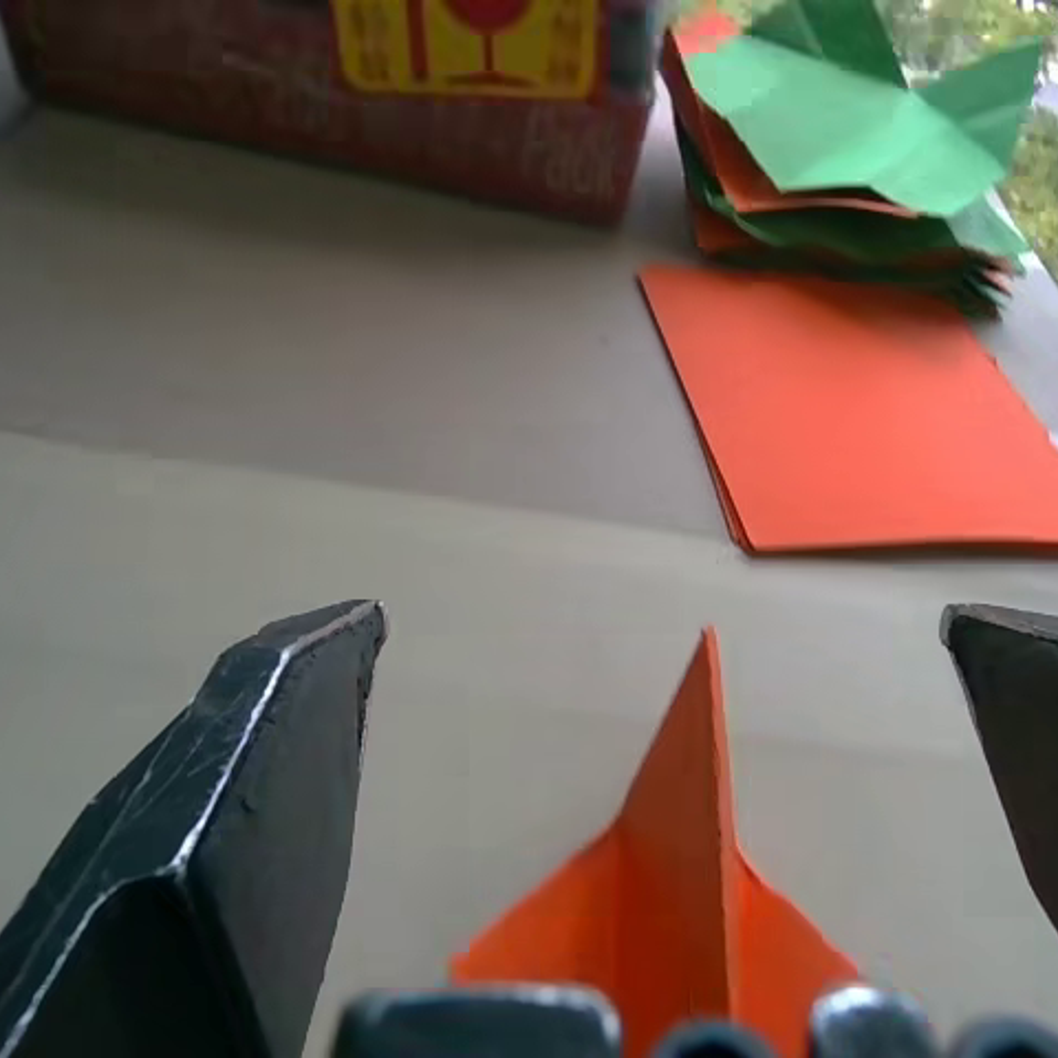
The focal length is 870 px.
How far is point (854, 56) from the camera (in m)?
0.416
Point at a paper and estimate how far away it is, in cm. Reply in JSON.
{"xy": [810, 87], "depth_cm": 39.7}
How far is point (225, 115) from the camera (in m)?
0.330
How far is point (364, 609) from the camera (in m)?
0.102
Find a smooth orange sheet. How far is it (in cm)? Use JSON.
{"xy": [871, 380], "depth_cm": 32.5}
